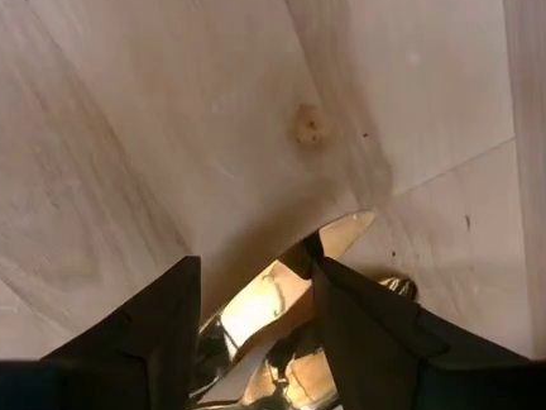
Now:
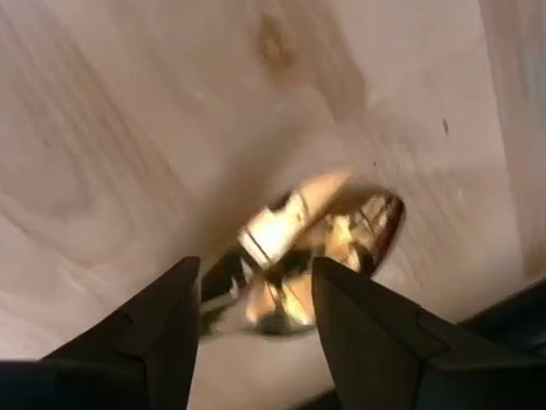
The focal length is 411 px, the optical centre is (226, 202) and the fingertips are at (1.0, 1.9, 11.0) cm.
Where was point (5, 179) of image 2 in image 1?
[9, 241]
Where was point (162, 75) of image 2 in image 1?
[188, 147]
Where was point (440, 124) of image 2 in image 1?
[463, 219]
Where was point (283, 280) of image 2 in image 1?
[287, 362]
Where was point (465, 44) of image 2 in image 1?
[494, 145]
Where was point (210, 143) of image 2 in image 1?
[228, 218]
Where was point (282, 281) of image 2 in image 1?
[286, 364]
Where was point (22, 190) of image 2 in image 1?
[25, 254]
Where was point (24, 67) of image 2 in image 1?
[43, 127]
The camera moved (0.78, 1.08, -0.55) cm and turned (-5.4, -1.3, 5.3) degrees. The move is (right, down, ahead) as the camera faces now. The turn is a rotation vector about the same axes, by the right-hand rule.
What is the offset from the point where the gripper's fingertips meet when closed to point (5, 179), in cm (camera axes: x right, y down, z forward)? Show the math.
Match in image 1: (9, 241)
Lens distortion: small
Without the rotation = (9, 241) rotated by (5.4, 1.3, -5.3) degrees = (25, 221)
Disparity in y = 221 - 179 = 42 px
Pixels from centre = 221 - 202 = 19 px
Depth = (focal length · move down - pixels from centre · move ahead) / disparity = (411 · 1.08 - 19 · (-0.55)) / 42 = (443.88 - (-10.45)) / 42 = 454.33 / 42 = 10.8 cm
Right of the camera = (x - centre x) · depth / focal length = (5 - 226) · 10.8 / 411 = -5.8 cm
Down from the camera = (y - centre y) · depth / focal length = (179 - 202) · 10.8 / 411 = -0.6 cm
From the fingertips = (right, down, depth) - fingertips = (-5.8, -0.6, 10.8) - (1.0, 1.9, 11.0) = (-6.8, -2.5, -0.2) cm
Between the fingers? no
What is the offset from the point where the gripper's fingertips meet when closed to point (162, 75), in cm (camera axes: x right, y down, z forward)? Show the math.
Match in image 1: (188, 147)
Lens distortion: small
Without the rotation = (188, 147) rotated by (5.4, 1.3, -5.3) degrees = (190, 111)
Disparity in y = 111 - 75 = 36 px
Pixels from centre = 111 - 202 = -91 px
Depth = (focal length · move down - pixels from centre · move ahead) / disparity = (411 · 1.08 - (-91) · (-0.55)) / 36 = (443.88 - 50.05) / 36 = 393.83 / 36 = 10.9 cm
Right of the camera = (x - centre x) · depth / focal length = (162 - 226) · 10.9 / 411 = -1.7 cm
Down from the camera = (y - centre y) · depth / focal length = (75 - 202) · 10.9 / 411 = -3.4 cm
From the fingertips = (right, down, depth) - fingertips = (-1.7, -3.4, 10.9) - (1.0, 1.9, 11.0) = (-2.7, -5.3, -0.1) cm
Between the fingers? no
